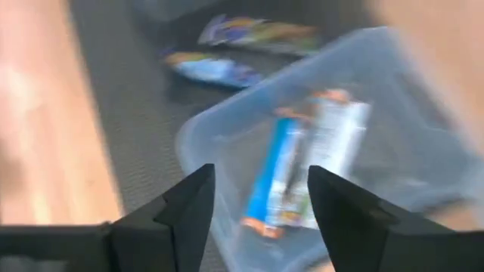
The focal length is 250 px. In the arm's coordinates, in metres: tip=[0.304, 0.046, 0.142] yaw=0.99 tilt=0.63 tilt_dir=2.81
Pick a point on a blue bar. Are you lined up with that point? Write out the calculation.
Blue bar: pixel (274, 170)
Where the gripper would land if lowered vertically: (277, 188)
Gap right in the picture ~ -0.003 m
Gap up in the picture ~ 0.017 m
Picture right, in the arm's axes = (cos(yaw), sin(yaw)) = (cos(0.99), sin(0.99)) = (0.549, 0.836)
Picture up, in the arm's axes = (-sin(yaw), cos(yaw)) = (-0.836, 0.549)
Move = gap right * picture right + gap up * picture up = -0.003 * (0.549, 0.836) + 0.017 * (-0.836, 0.549) = (-0.016, 0.007) m
New position = tip + move = (0.304, 0.046) + (-0.016, 0.007) = (0.288, 0.053) m
Distance to move = sqrt((-0.016)**2 + 0.007**2) = 0.017 m
Lined up (within 0.02 m)? 0.017 < 0.02, so yes
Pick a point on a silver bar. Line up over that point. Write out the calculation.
Silver bar: pixel (329, 151)
Where the gripper would land if lowered vertically: (277, 188)
Gap right in the picture ~ 0.050 m
Gap up in the picture ~ 0.034 m
Picture right, in the arm's axes = (cos(yaw), sin(yaw)) = (cos(0.99), sin(0.99)) = (0.549, 0.836)
Picture up, in the arm's axes = (-sin(yaw), cos(yaw)) = (-0.836, 0.549)
Move = gap right * picture right + gap up * picture up = 0.050 * (0.549, 0.836) + 0.034 * (-0.836, 0.549) = (-0.001, 0.060) m
New position = tip + move = (0.304, 0.046) + (-0.001, 0.060) = (0.303, 0.106) m
Distance to move = sqrt((-0.001)**2 + 0.060**2) = 0.060 m
Lined up already (within 0.02 m)? 0.060 >= 0.02, so no
